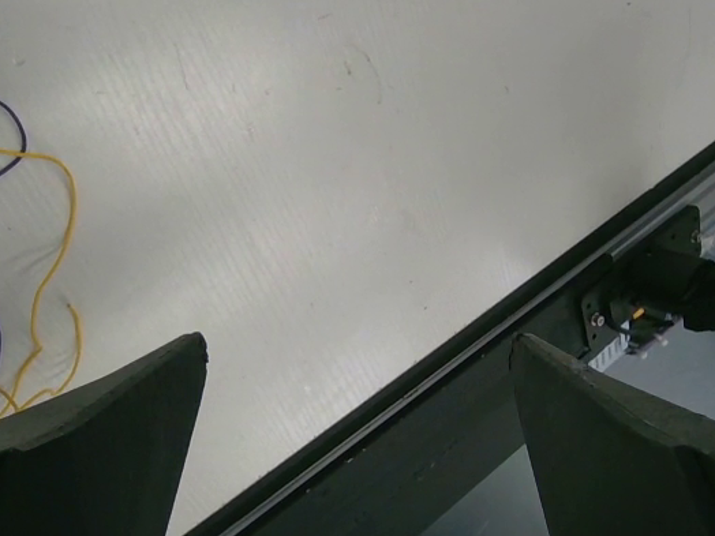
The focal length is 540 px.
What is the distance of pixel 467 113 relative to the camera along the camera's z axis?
406 mm

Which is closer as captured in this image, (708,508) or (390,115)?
(708,508)

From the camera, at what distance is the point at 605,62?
466mm

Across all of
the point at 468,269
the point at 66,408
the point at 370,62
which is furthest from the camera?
the point at 468,269

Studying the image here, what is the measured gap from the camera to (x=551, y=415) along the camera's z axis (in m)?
0.117

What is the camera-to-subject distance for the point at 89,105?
282mm

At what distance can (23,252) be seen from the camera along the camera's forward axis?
28.3 cm

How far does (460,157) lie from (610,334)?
0.940 feet

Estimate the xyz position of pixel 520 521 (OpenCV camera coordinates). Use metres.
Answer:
(0.179, 0.278, 0.573)

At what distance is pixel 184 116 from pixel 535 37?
28.0cm

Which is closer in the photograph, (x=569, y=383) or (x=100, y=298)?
(x=569, y=383)

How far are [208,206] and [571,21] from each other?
12.92 inches

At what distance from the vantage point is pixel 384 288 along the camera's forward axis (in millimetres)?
407

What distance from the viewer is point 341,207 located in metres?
0.373

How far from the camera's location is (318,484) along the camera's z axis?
1.378 feet

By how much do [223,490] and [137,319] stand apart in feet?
0.479

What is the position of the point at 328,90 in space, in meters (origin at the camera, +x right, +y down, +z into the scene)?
(-0.019, -0.113, 0.346)

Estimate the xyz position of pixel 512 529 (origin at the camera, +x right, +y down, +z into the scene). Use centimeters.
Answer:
(16.8, 28.4, 56.7)

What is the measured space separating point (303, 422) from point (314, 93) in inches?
9.22

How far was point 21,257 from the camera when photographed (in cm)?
28.3

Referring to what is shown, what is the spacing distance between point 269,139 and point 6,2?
144 mm

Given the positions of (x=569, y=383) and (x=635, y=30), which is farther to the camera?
(x=635, y=30)

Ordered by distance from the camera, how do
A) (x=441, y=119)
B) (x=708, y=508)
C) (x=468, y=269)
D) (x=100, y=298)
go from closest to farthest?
1. (x=708, y=508)
2. (x=100, y=298)
3. (x=441, y=119)
4. (x=468, y=269)
